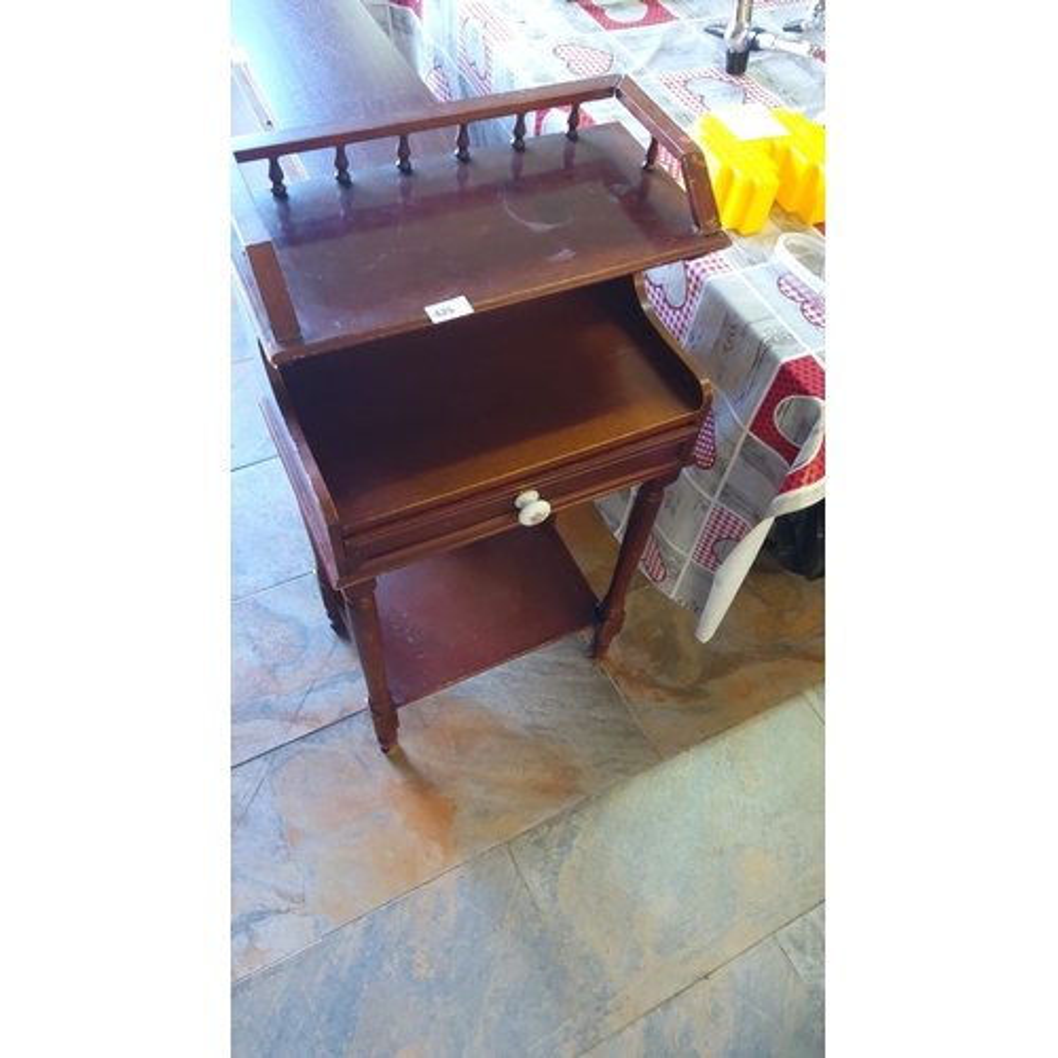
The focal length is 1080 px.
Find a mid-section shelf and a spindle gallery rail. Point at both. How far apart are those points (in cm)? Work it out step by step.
Mid-section shelf: at (491, 413), depth ≈ 108.6 cm
Spindle gallery rail: at (487, 113), depth ≈ 100.2 cm
Gap across the image ≈ 27.0 cm
Depth gap = 108.6 - 100.2 = 8.4 cm
Total distance = sqrt(gap across the image^2 + depth gap^2) = sqrt(27.0^2 + 8.4^2) = 28.3 cm
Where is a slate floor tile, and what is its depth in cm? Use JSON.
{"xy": [451, 777], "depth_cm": 143.7}
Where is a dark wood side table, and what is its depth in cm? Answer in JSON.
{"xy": [468, 369], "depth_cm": 112.3}
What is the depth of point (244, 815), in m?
1.388
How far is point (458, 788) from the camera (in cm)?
142.9
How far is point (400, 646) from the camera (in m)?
1.401
